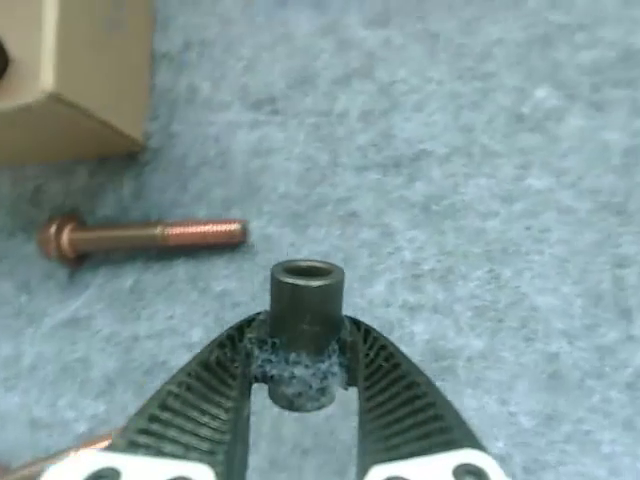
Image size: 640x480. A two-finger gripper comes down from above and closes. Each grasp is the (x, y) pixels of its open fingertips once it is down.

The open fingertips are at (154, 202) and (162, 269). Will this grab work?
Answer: Yes

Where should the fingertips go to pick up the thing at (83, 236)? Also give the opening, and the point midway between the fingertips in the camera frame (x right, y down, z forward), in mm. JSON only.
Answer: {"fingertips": [[144, 266], [149, 206]], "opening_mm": 22, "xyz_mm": [-68, -2, 167]}

